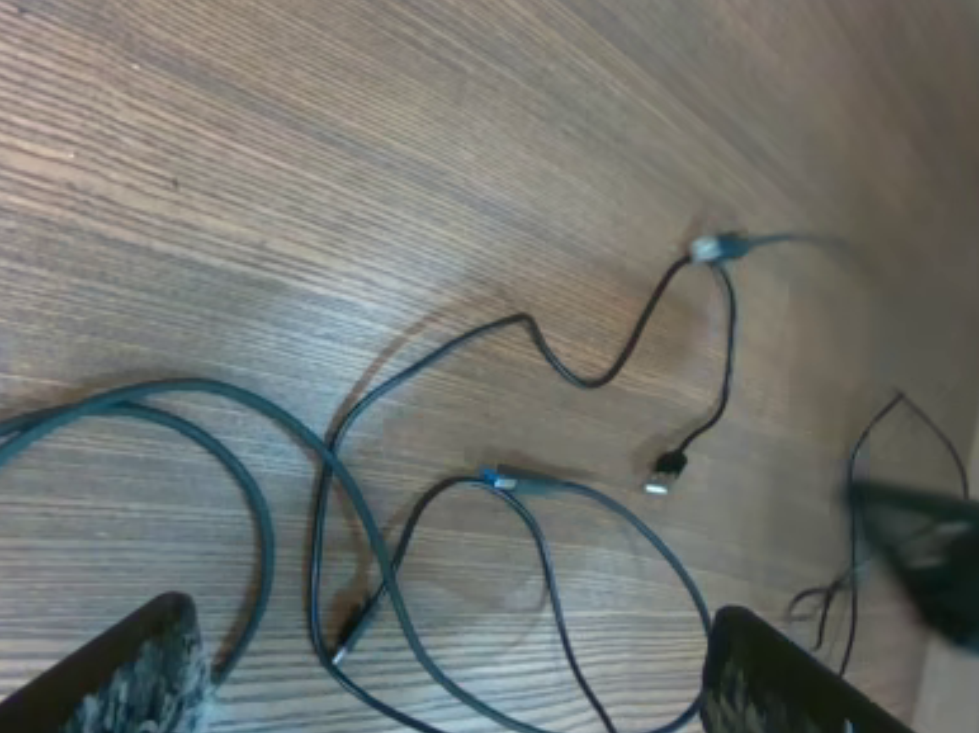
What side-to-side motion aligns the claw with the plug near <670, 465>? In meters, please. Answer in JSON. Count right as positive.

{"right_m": 0.11}

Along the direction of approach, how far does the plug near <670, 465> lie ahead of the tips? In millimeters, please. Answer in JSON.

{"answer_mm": 312}

